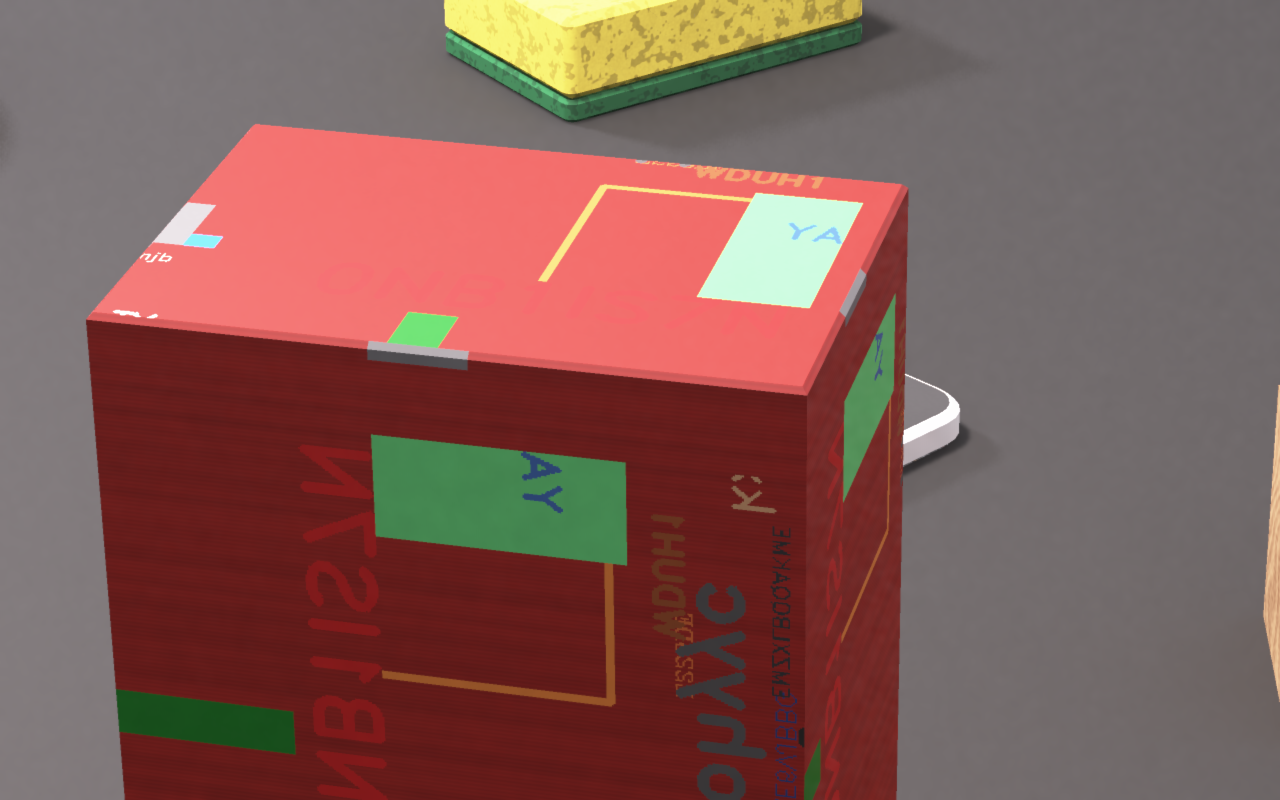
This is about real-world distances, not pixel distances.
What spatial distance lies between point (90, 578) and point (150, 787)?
0.264m

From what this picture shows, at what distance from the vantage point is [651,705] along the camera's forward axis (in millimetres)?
525

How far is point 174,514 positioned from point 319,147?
0.209 ft

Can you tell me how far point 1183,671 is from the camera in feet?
2.541

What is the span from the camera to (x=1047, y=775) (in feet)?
2.435

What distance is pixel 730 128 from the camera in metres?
1.009

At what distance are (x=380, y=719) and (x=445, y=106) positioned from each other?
0.500 metres

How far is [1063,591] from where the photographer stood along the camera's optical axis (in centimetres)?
80.2

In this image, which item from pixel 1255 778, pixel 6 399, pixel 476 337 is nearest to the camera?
pixel 476 337

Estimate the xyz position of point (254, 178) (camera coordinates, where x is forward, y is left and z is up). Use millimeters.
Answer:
(558, 52, 30)

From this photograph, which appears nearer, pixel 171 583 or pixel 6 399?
pixel 171 583

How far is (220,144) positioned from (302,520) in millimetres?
487

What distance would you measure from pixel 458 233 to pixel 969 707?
0.251 m

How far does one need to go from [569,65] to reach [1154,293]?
0.167 metres

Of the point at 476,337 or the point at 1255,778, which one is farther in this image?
the point at 1255,778

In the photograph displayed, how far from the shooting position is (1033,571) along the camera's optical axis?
2.655 ft

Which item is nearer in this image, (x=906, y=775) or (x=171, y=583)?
(x=171, y=583)

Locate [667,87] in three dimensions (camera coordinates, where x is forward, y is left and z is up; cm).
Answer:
(102.5, -0.7, 7.8)

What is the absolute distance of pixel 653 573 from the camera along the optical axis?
1.695 feet

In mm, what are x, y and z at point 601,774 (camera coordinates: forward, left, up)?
(532, 5, -49)

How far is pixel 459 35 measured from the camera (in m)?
1.049

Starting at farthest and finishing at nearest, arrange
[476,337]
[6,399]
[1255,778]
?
[6,399], [1255,778], [476,337]

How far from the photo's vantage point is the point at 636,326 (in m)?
0.516
